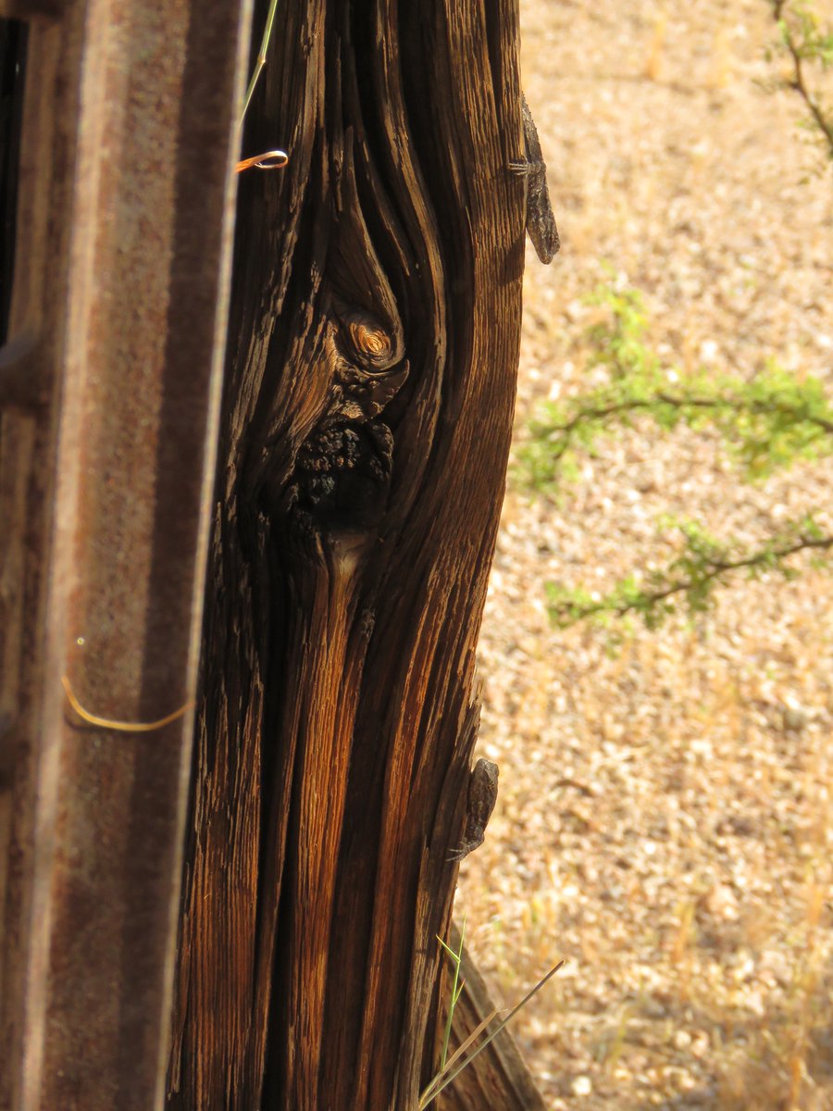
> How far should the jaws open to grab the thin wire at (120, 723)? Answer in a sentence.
The thin wire at (120, 723) is roughly 0.003 metres across.
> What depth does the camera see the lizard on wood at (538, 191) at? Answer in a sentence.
In camera coordinates, the lizard on wood at (538, 191) has a depth of 0.766 metres.
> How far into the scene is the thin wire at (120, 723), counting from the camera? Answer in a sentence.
From the viewpoint of this photo, the thin wire at (120, 723) is 0.575 metres away.
